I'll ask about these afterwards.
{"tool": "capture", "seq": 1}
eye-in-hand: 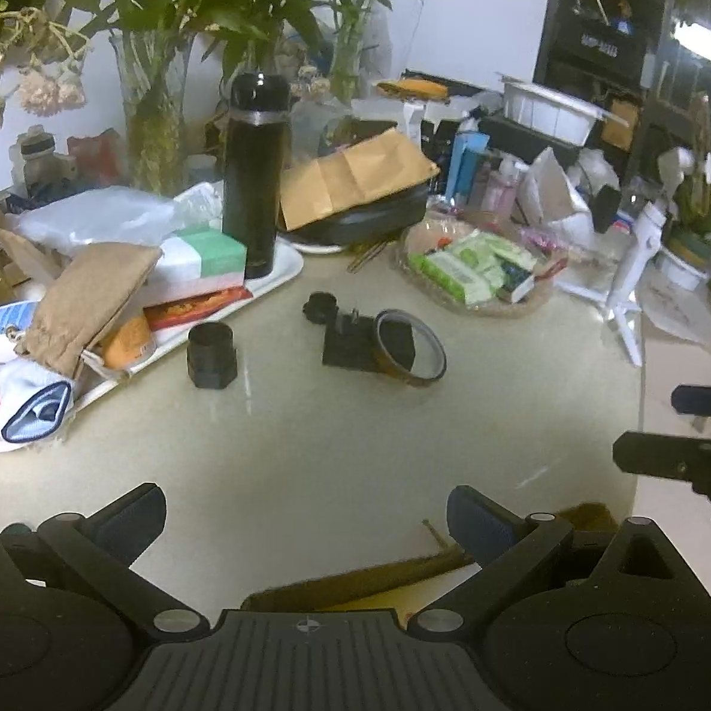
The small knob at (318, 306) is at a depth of 46.5 cm.
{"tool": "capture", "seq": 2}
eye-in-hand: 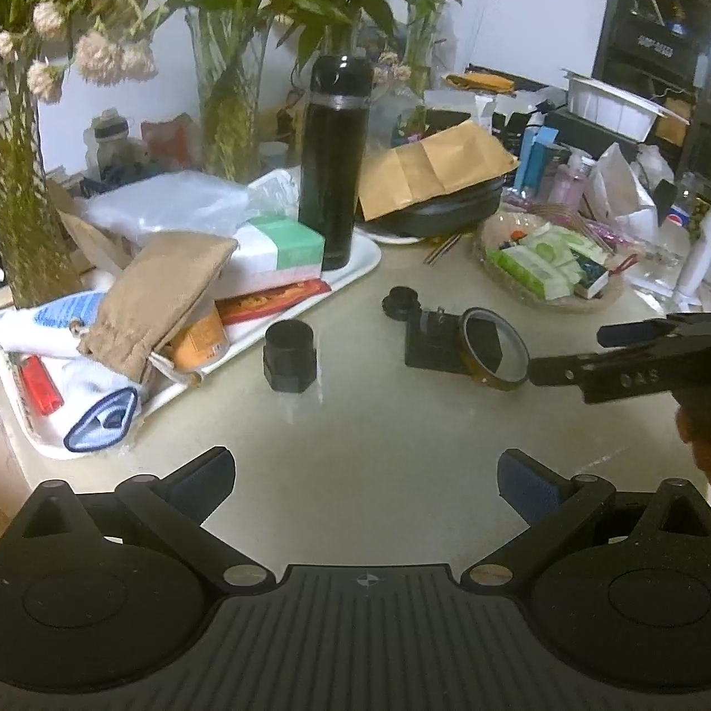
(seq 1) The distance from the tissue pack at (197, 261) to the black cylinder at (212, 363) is 12.6 cm.
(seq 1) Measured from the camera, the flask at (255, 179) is 44.0 cm away.
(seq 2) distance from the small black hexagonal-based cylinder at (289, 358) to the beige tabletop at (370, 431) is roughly 8.4 cm
